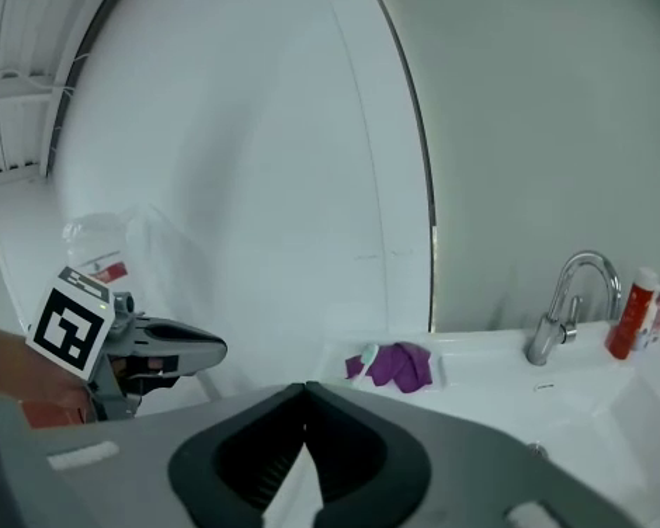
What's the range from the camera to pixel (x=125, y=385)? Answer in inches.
5.2 inches
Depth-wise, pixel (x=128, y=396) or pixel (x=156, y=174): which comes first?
pixel (x=128, y=396)
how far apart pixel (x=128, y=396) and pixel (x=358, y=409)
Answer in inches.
9.3 inches
